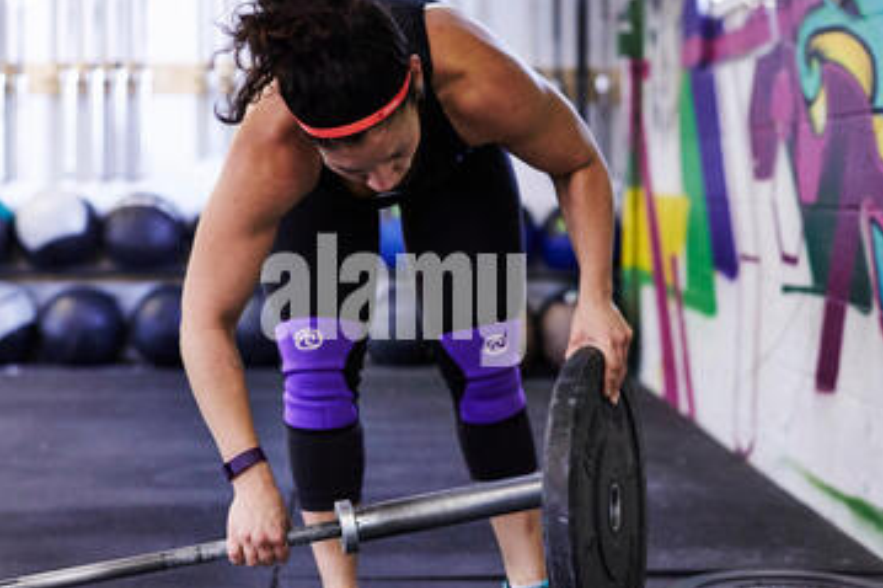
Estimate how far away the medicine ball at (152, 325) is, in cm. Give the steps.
Edge pixels: (162, 284), (161, 367)
Real size ≈ 30.9 cm
Size in the image = √((162 − 161)² + (367 − 284)²) = 83 px
Focal length ≈ 1230 px
Depth = focal length × real size / size in the image = 1230 × 30.9 / 83 = 457.9 cm
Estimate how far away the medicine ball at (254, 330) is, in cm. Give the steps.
Edge pixels: (256, 288), (276, 367)
Real size ≈ 29.4 cm
Size in the image = √((276 − 256)² + (367 − 288)²) = 81 px
Depth = focal length × real size / size in the image = 1230 × 29.4 / 81 = 446.4 cm
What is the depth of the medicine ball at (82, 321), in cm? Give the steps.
Edge pixels: (38, 325), (126, 325)
Real size ≈ 33.2 cm
Size in the image = 126 − 38 = 88 px
Depth = focal length × real size / size in the image = 1230 × 33.2 / 88 = 464.0 cm
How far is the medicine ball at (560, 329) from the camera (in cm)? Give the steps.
Edge pixels: (568, 289), (554, 370)
Real size ≈ 29.3 cm
Size in the image = √((568 − 554)² + (370 − 289)²) = 82 px
Depth = focal length × real size / size in the image = 1230 × 29.3 / 82 = 439.5 cm
